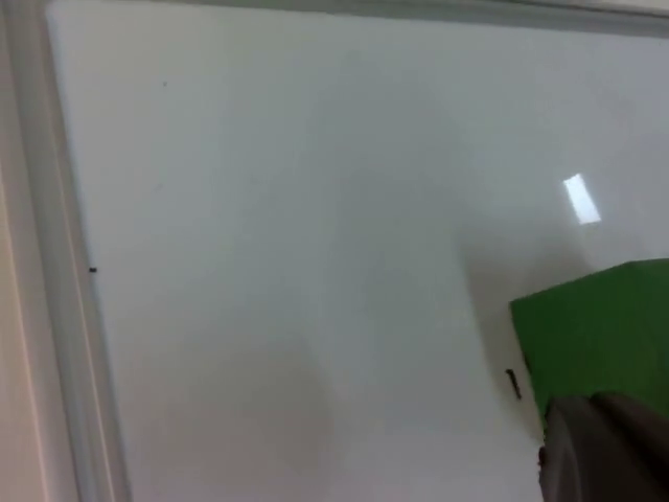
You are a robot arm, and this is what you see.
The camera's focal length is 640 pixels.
### How far does the camera sit from the green cube near (601, 335)?
17.7 cm

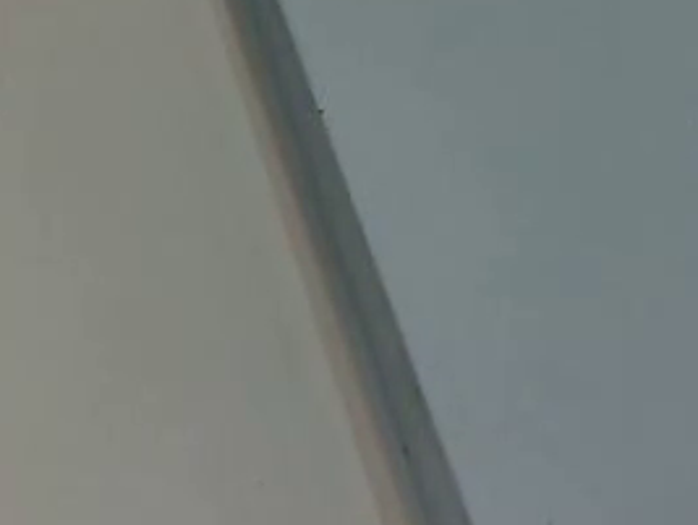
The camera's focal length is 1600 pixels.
### How far does the camera sit from the spot at pixel (537, 84)?
53.4 cm

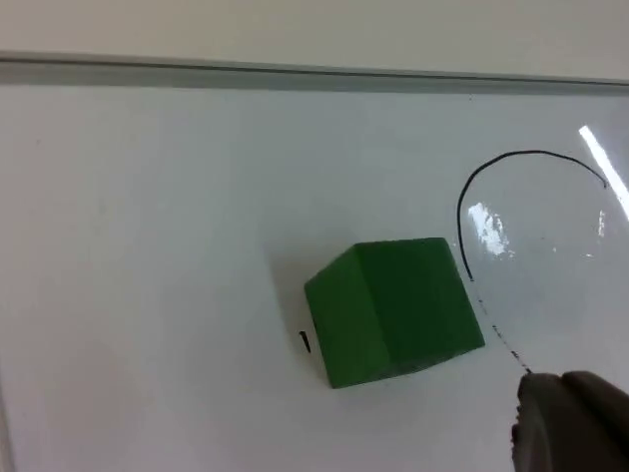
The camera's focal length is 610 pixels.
### How far does the camera sit from the green cube near (393, 310)?
23.4 cm

